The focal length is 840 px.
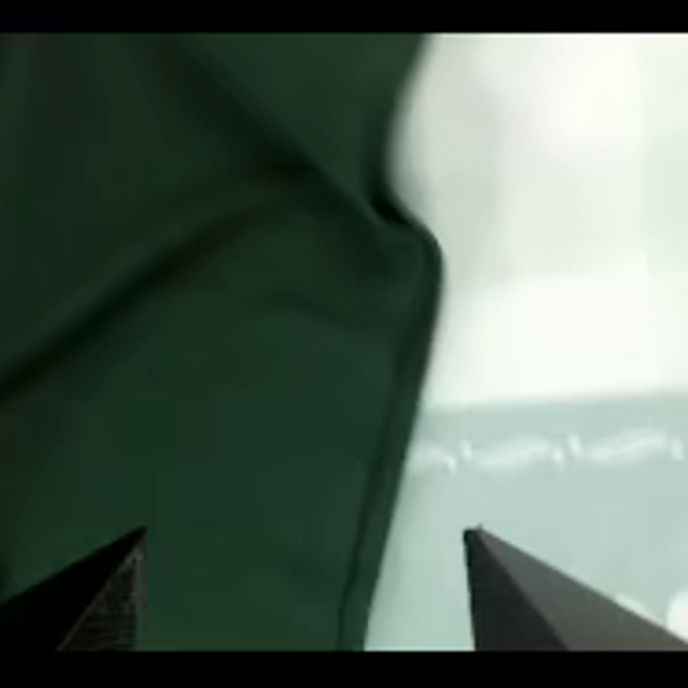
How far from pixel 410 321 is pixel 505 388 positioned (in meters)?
0.042

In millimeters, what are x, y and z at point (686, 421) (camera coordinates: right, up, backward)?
(115, -26, -291)

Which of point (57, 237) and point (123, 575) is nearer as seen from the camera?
point (123, 575)

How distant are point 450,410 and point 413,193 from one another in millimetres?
81

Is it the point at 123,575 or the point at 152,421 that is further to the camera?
the point at 152,421

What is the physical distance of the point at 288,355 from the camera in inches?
12.98

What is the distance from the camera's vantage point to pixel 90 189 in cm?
33.5

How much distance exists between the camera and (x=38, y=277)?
0.346m

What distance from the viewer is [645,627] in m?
0.141

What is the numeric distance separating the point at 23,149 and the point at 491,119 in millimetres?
184

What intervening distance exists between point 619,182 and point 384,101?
0.082 m

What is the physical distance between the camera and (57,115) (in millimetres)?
330

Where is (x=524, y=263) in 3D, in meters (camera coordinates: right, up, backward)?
(0.061, 0.028, -0.294)

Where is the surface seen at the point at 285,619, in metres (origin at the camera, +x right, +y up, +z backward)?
(-0.026, -0.123, -0.370)

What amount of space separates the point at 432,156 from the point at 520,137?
1.18 inches

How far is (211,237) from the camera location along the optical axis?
32.7cm

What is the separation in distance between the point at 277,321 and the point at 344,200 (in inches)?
2.13

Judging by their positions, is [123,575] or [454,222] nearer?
[123,575]

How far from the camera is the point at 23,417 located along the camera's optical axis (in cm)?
36.8

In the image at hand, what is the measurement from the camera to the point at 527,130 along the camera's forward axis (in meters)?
0.280

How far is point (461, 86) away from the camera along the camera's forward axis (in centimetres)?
28.6
